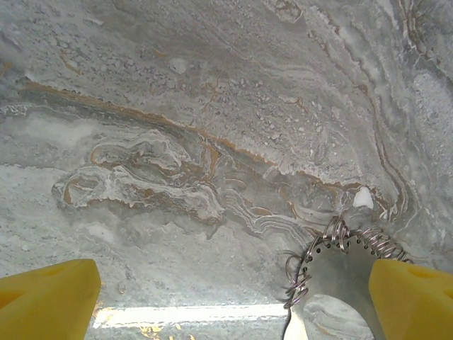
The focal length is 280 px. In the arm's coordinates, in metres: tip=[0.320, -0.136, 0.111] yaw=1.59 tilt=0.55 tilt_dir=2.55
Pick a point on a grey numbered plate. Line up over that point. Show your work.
Grey numbered plate: pixel (340, 275)
Spot straight below the gripper: (185, 223)
Error right in the image ≈ 0.128 m
Error up in the image ≈ -0.052 m
Image right, in the arm's axes = (cos(yaw), sin(yaw)) = (cos(1.59), sin(1.59)) = (-0.019, 1.000)
Image up, in the arm's axes = (-sin(yaw), cos(yaw)) = (-1.000, -0.019)
Move = error right · image right + error up · image up = 0.128 · (-0.019, 1.000) + (-0.052) · (-1.000, -0.019) = (0.050, 0.129) m
Goal = tip + move = (0.320, -0.136) + (0.050, 0.129) = (0.370, -0.007) m
Length of the move = √(0.050² + 0.129²) = 0.138 m
Already lined up (within 0.02 m)? 0.138 ≥ 0.02, so no
